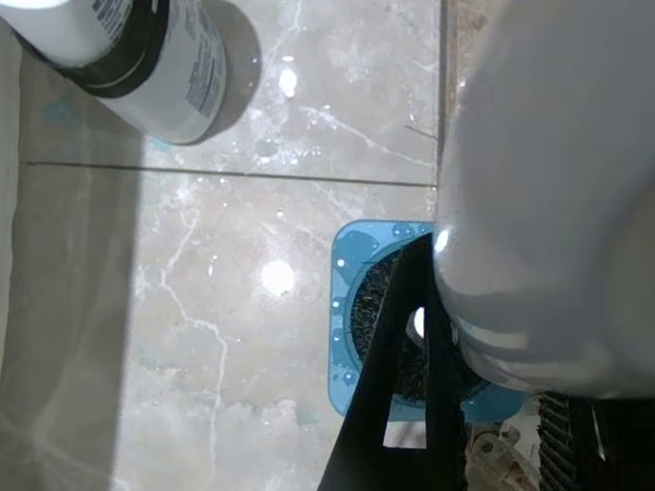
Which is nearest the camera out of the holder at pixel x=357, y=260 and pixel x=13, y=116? The holder at pixel x=357, y=260 sits closer.
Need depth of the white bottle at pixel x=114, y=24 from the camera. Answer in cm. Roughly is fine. About 33 centimeters from the camera.
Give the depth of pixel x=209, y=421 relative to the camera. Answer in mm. Pixel x=209, y=421 sits about 499 millimeters away.
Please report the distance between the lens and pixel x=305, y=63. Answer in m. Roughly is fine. Maybe 0.51 meters.
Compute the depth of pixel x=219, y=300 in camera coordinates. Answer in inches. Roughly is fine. Roughly 20 inches from the viewpoint.
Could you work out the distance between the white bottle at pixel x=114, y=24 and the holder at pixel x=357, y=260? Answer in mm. About 156 millimeters, straight-line.
